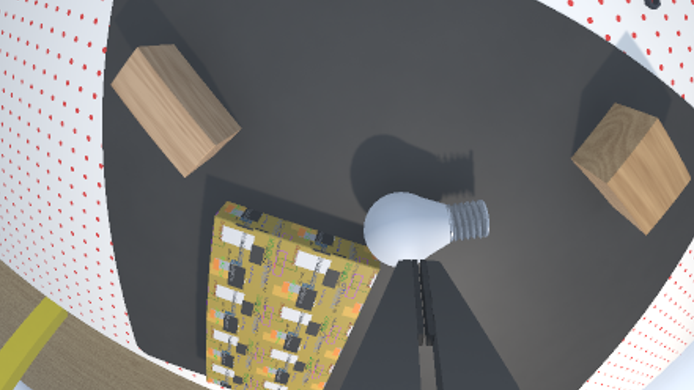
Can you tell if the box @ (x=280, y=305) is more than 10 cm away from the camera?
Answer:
Yes.
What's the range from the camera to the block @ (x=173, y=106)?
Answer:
17.9 cm.
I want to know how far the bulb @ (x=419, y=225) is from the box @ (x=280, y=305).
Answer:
13.1 cm.
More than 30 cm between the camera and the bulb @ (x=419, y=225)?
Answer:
No.
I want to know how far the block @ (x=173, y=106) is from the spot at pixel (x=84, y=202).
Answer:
18.4 cm.
